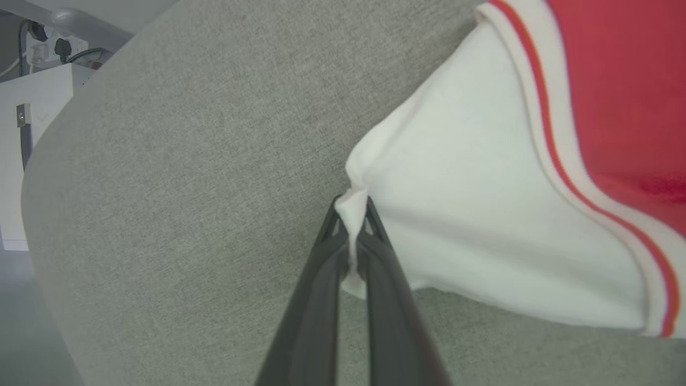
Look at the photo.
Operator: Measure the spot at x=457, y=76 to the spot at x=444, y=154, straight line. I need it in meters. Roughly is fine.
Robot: 0.03 meters
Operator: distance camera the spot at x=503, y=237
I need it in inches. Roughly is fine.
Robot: 4 inches
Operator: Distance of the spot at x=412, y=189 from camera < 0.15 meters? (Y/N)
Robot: Y
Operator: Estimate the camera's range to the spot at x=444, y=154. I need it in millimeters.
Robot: 106 millimeters
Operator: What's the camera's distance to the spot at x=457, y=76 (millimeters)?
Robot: 103 millimeters
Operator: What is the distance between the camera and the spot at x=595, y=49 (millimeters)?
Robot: 92 millimeters
